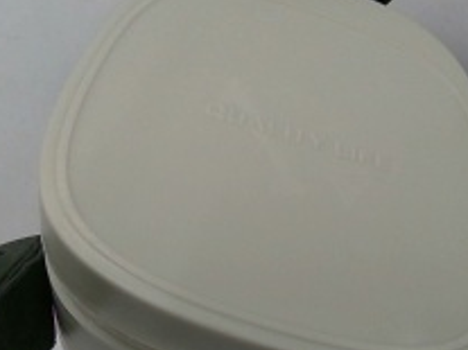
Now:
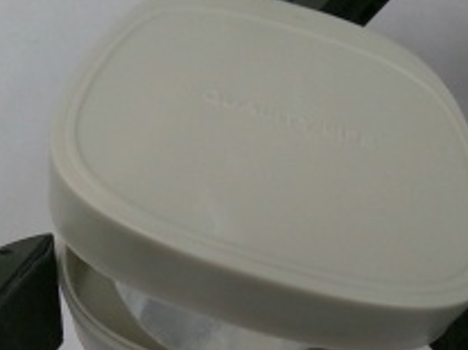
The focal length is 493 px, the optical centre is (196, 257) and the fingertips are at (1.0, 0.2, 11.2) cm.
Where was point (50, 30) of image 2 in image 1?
[31, 27]
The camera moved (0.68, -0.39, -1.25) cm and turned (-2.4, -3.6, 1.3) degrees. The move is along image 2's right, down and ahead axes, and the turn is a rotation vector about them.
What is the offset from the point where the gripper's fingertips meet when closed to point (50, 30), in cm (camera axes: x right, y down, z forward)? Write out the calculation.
Match in image 1: (31, 27)
Lens distortion: small
Without the rotation = (31, 27) rotated by (2.4, 3.6, -1.3) degrees = (56, 10)
Parallax in y = 10 − 30 = -20 px
Pixels from centre = 10 − 257 = -247 px
Depth = (focal length × move down − pixels from centre × move ahead) / parallax = (493 × (-0.39) − (-247) × (-1.25)) / (-20) = (-192.27 − 308.75) / (-20) = -501.02 / (-20) = 25.1 cm
Right of the camera ≈ -7.5 cm
Down from the camera ≈ -11.7 cm
Offset = (right, down, depth) − fingertips = (-7.5, -11.7, 25.1) − (1.0, 0.2, 11.2) = (-8.5, -11.9, 13.9) cm
Between the fingers? no
